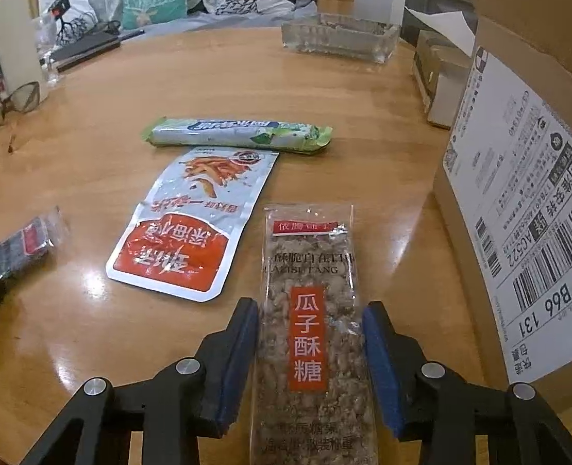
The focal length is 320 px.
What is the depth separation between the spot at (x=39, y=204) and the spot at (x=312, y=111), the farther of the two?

Roughly 75 mm.

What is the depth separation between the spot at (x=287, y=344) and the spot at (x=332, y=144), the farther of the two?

Roughly 110 mm.

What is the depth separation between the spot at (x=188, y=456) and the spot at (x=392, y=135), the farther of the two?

Roughly 182 mm.

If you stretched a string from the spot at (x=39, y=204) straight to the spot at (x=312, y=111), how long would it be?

I get 236 mm.

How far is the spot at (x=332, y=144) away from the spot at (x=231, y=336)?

Best guess: 167 mm.

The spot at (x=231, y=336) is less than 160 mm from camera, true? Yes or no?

yes

